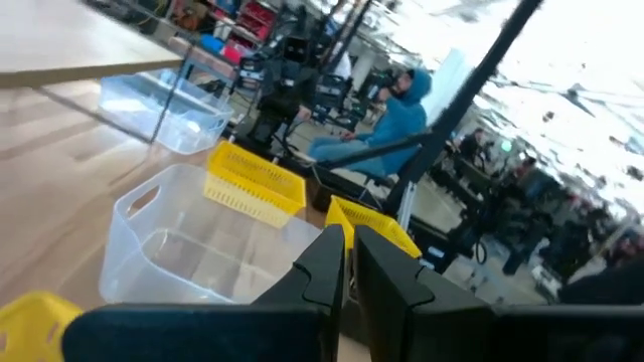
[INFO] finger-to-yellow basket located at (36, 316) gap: 0.190 meters
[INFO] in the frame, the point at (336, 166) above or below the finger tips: above
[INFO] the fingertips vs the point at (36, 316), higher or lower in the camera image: higher
